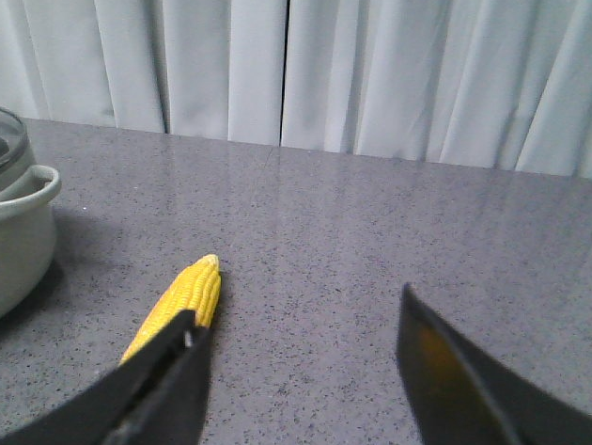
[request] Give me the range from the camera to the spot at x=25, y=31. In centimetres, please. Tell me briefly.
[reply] About 72.8 cm from the camera.
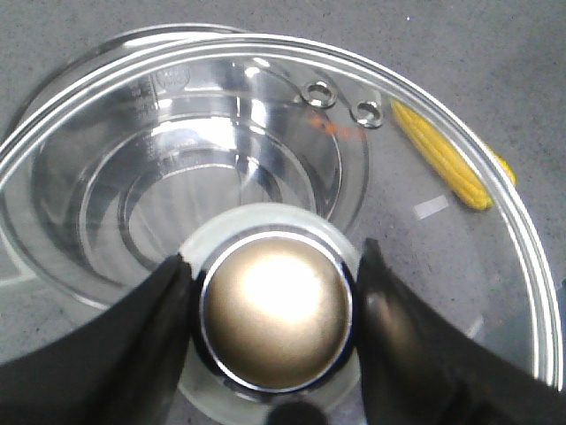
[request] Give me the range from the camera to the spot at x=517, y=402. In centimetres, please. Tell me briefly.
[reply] About 6.3 cm from the camera.
